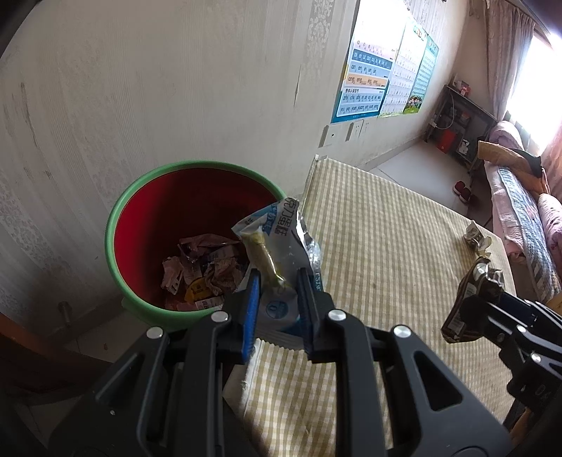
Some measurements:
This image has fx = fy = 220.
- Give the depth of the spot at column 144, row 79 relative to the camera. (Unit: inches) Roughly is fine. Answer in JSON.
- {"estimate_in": 10}
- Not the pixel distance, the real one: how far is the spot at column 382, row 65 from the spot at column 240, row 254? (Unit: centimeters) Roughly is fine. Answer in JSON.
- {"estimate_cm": 88}
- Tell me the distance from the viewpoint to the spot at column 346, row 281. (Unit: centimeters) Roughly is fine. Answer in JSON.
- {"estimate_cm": 25}
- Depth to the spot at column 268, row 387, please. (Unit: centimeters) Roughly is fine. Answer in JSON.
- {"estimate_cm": 16}
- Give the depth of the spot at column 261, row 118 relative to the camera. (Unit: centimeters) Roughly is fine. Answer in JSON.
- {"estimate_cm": 49}
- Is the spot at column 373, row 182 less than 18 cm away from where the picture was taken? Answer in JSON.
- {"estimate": false}
